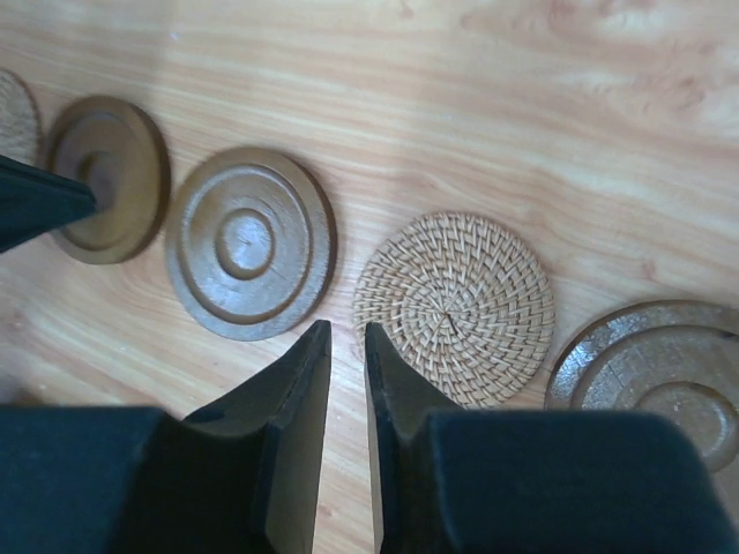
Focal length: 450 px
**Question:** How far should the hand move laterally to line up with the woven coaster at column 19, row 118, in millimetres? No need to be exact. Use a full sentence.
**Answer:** The left/right displacement of the woven coaster at column 19, row 118 relative to the tool tip is 246 mm left.

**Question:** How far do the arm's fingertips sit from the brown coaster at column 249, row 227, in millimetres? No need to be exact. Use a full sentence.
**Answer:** Right now, the brown coaster at column 249, row 227 is 130 mm from the gripper tips.

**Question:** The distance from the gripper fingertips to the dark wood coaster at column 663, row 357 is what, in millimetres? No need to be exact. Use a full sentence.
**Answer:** The dark wood coaster at column 663, row 357 is located 138 mm from the end effector's fingertips.

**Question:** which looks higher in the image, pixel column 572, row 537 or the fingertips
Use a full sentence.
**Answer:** The fingertips are higher in the image.

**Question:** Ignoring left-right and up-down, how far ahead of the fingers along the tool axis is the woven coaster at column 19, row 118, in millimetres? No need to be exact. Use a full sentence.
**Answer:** Ignoring sideways offset, the woven coaster at column 19, row 118 is ahead of the fingertips along the approach axis by 213 mm.

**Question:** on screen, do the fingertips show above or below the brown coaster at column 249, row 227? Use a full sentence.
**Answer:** The fingertips appear below the brown coaster at column 249, row 227 in the frame.

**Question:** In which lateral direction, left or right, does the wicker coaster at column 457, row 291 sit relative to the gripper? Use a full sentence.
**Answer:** To line up with the wicker coaster at column 457, row 291, the gripper must shift right.

